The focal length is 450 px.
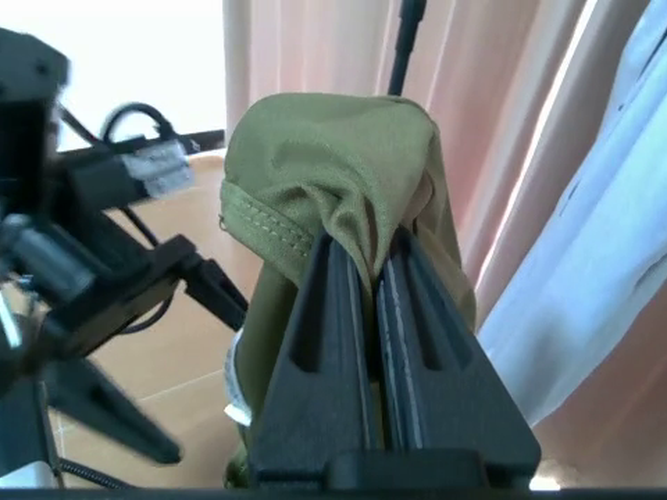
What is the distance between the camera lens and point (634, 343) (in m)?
0.560

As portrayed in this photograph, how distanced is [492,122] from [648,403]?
0.420m

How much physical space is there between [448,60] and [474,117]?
0.301ft

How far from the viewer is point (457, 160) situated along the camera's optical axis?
71.8 cm

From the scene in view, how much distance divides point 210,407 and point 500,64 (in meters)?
0.915

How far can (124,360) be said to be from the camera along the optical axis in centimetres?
112.7

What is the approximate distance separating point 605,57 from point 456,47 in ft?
0.680

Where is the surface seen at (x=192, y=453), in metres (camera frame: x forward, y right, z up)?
(0.970, -0.304, -0.441)

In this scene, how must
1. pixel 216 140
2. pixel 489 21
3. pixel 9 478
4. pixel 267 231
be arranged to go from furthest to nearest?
pixel 216 140 → pixel 489 21 → pixel 9 478 → pixel 267 231

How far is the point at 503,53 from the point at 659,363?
0.431 m

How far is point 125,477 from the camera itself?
91.9cm

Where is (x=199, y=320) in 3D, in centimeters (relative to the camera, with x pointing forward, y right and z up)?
(123.8, -36.7, -19.3)

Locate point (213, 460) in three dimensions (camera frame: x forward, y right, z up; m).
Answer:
(0.952, -0.254, -0.447)

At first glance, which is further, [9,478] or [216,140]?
[216,140]

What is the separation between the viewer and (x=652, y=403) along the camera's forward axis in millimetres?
555

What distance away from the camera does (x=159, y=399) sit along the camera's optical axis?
105.2 cm

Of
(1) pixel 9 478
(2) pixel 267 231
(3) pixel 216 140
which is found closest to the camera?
(2) pixel 267 231

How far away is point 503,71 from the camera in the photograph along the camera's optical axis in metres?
0.602

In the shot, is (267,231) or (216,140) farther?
(216,140)

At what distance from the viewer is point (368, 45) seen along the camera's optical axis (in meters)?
0.778

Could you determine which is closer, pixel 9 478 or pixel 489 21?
pixel 9 478

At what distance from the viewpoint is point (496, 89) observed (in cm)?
62.0

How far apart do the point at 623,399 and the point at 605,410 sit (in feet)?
0.131
